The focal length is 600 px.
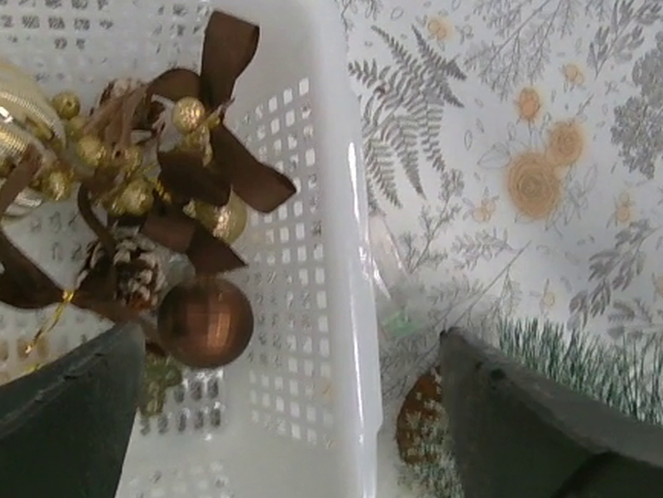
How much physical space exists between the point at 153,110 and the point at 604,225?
1.067 feet

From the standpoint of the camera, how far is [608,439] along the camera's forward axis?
0.08m

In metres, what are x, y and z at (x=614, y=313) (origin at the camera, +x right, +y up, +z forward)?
(0.199, -0.046, 0.428)

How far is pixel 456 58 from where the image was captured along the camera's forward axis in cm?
39.5

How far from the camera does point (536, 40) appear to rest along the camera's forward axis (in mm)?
419

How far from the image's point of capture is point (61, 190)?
0.791 ft

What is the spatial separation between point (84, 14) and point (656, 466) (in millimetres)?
262

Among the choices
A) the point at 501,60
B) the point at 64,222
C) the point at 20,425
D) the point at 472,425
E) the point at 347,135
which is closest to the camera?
the point at 20,425

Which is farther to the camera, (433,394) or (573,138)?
(573,138)

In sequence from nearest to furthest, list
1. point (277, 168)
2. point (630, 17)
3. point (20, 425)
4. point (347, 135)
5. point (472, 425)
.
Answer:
point (20, 425) < point (472, 425) < point (347, 135) < point (277, 168) < point (630, 17)

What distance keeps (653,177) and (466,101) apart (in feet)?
0.53

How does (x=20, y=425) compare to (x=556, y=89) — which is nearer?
(x=20, y=425)

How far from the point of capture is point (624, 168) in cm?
43.9

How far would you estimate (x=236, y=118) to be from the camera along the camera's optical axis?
31.1 cm

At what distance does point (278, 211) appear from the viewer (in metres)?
0.28

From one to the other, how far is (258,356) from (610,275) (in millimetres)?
266

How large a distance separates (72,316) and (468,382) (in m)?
0.24

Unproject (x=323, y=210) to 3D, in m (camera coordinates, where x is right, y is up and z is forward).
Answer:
(-0.004, 0.016, 0.251)

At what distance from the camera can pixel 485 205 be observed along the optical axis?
15.60 inches

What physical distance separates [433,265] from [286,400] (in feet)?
0.47

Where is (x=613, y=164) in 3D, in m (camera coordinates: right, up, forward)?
(0.200, 0.060, 0.435)

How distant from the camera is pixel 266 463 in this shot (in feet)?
0.96
